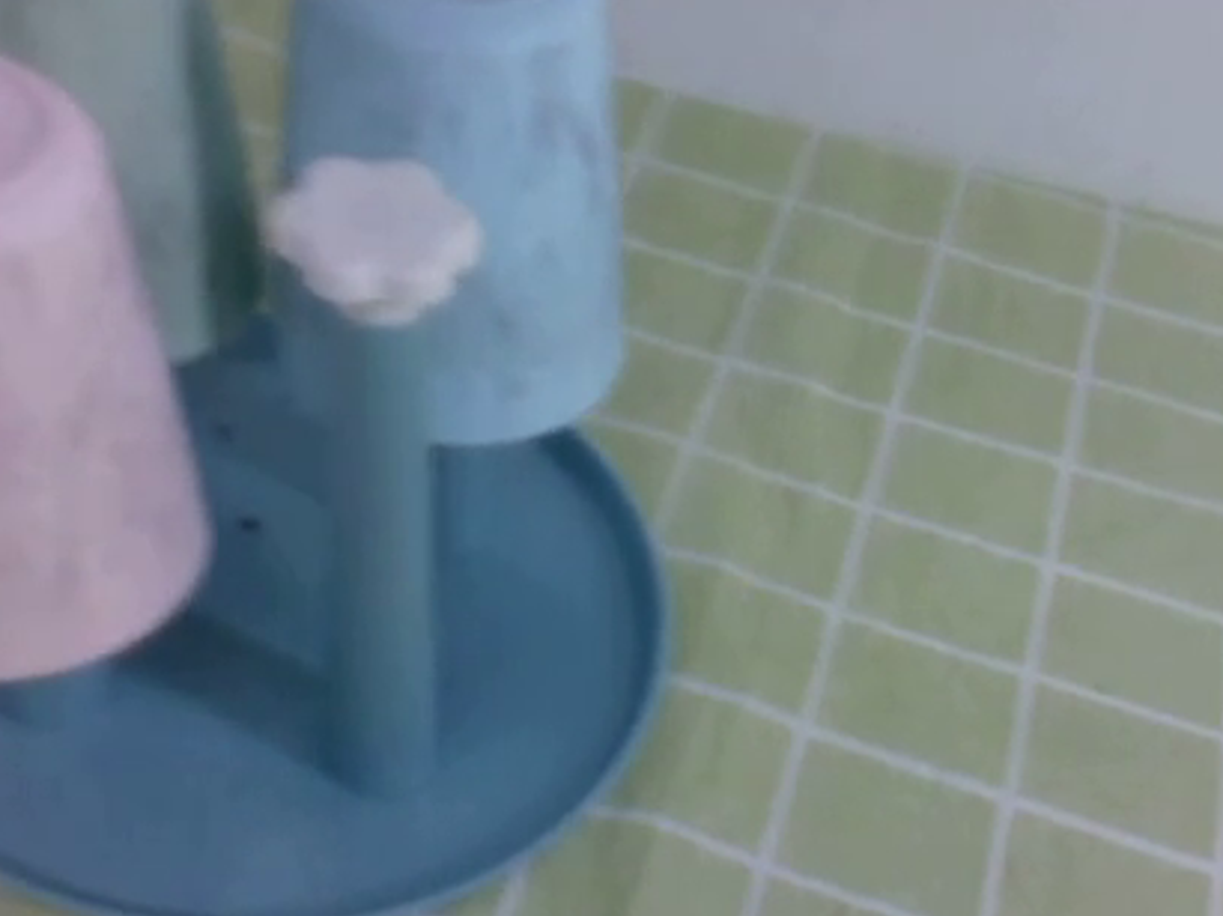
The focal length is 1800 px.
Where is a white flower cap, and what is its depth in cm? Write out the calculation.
Pixel: (374, 237)
Edge pixels: (307, 167), (440, 300)
Apparent span = sqrt((440 - 307)^2 + (300 - 167)^2) = 188 px
Real span ≈ 3.2 cm
Distance from the camera = focal length * real span / apparent span = 1800 * 3.2 / 188 = 30.6 cm
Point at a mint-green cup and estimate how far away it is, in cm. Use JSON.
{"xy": [55, 46], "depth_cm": 32.3}
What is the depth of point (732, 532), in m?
0.457
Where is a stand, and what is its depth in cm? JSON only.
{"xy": [544, 628], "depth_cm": 42.2}
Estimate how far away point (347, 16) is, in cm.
32.2
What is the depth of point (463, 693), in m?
0.406
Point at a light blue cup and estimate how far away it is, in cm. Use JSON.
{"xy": [454, 150], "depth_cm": 32.9}
